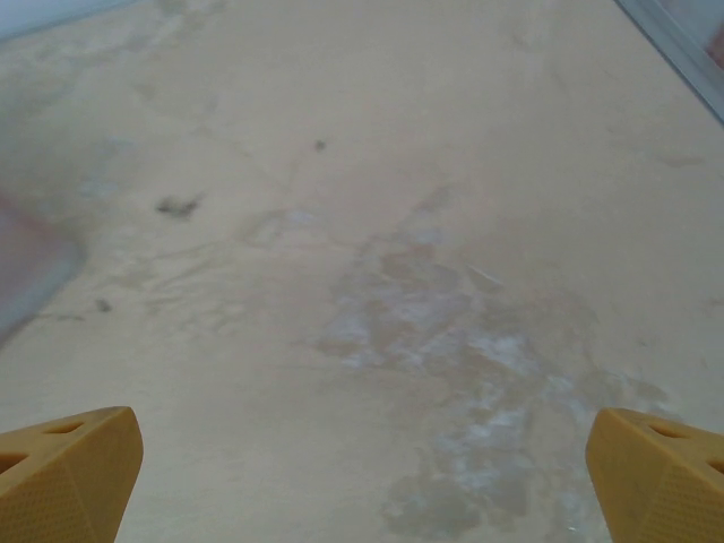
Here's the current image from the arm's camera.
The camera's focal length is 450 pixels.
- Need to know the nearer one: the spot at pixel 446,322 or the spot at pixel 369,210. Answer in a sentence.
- The closer one is the spot at pixel 446,322.
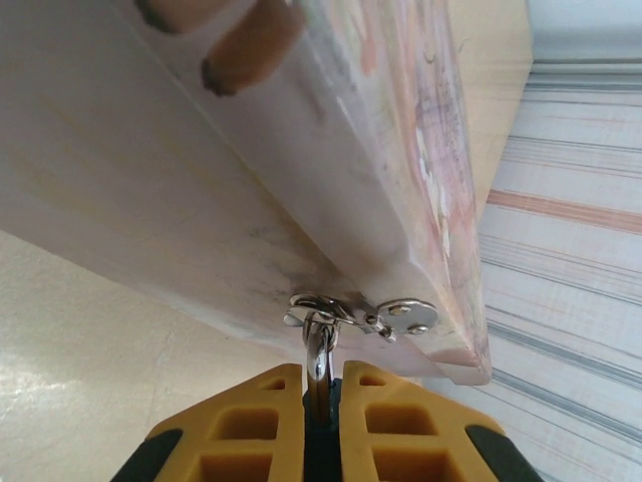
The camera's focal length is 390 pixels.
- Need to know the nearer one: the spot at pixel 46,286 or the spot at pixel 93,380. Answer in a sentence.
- The closer one is the spot at pixel 46,286.
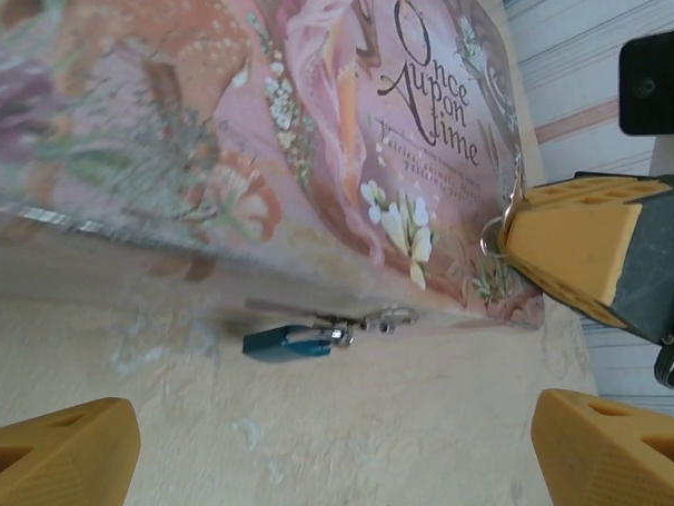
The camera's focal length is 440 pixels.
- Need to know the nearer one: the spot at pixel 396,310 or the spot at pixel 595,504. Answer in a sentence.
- The closer one is the spot at pixel 595,504.
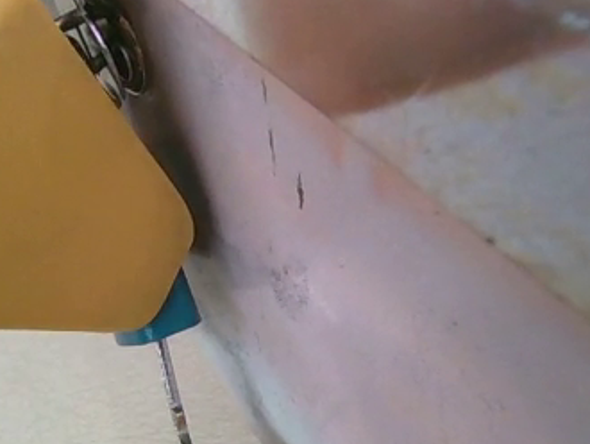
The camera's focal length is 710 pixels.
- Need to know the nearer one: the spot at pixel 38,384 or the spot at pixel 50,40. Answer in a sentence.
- The closer one is the spot at pixel 50,40.
